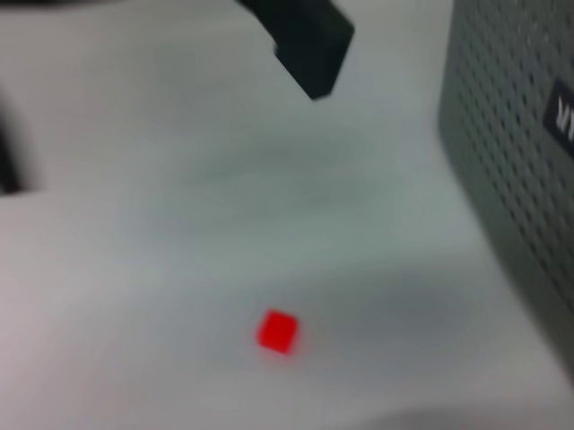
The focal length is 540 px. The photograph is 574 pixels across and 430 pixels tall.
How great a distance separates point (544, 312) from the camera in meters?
0.254

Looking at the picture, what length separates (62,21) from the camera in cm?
49.3

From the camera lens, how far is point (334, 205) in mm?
327

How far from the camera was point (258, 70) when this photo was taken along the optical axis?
1.397ft

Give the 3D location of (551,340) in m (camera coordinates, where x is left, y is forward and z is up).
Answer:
(-0.120, 0.256, -0.057)

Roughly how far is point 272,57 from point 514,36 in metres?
0.236

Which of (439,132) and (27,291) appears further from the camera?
(439,132)

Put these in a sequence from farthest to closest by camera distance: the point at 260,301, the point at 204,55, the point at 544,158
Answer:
the point at 204,55
the point at 260,301
the point at 544,158

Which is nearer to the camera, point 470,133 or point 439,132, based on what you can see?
point 470,133

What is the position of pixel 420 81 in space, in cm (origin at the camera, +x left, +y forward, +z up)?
(-9.5, 40.4, 10.1)

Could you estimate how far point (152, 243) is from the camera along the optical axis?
31.6 centimetres

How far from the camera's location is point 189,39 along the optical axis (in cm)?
46.1

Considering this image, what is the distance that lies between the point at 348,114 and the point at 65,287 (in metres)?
0.215

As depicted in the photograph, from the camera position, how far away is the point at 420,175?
0.340 meters

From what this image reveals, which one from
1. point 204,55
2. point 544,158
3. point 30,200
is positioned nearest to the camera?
point 544,158

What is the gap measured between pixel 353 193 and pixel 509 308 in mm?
110

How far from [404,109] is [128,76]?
0.215 m

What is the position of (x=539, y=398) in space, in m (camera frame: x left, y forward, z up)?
(-0.110, 0.244, -0.080)

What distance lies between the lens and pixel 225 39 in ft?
1.501

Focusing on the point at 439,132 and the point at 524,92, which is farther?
the point at 439,132

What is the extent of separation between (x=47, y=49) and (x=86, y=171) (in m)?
0.167

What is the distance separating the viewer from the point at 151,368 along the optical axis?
264 millimetres

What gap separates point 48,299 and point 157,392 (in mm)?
86
